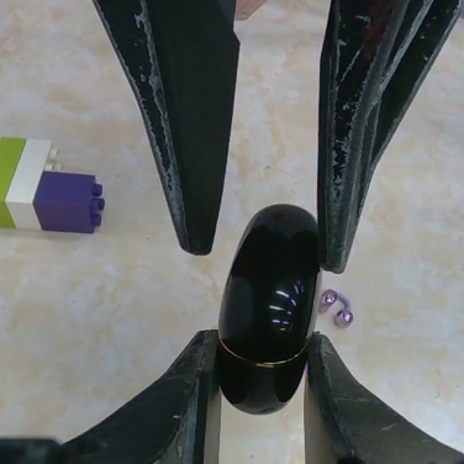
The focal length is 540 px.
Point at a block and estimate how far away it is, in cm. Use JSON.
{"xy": [68, 203], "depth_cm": 38.2}
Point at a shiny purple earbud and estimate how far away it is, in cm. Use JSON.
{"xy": [344, 316], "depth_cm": 38.7}
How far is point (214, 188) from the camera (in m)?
0.138
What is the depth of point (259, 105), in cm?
50.9
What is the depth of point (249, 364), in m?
0.120
